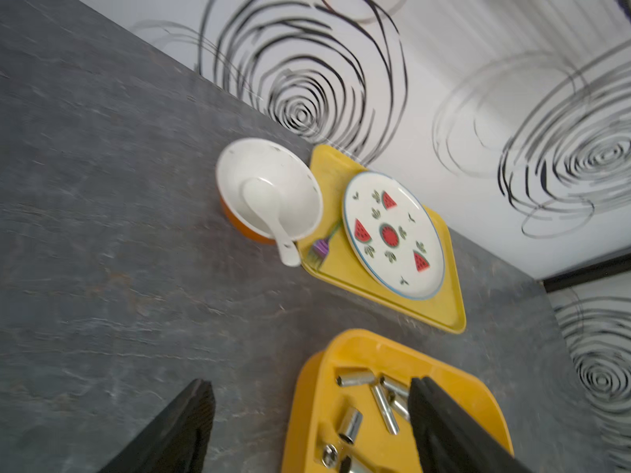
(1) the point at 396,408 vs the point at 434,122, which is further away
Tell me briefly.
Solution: The more distant is the point at 434,122.
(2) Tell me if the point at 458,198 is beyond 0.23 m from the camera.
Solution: yes
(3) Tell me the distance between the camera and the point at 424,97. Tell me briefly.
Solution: Around 0.401 m.
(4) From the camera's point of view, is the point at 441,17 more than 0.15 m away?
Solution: yes
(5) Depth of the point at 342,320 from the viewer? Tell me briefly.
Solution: Approximately 0.317 m.
